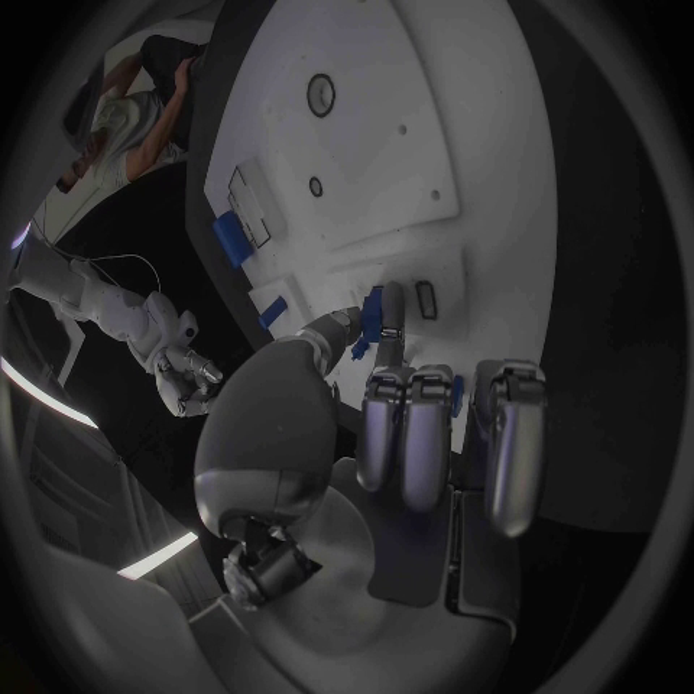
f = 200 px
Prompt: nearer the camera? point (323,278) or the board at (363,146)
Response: The board at (363,146).

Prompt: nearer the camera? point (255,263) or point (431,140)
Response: Point (431,140).

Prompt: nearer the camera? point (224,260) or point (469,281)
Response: Point (469,281).

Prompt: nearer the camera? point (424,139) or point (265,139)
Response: Point (424,139).

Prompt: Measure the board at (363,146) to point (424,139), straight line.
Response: Approximately 1.4 inches.

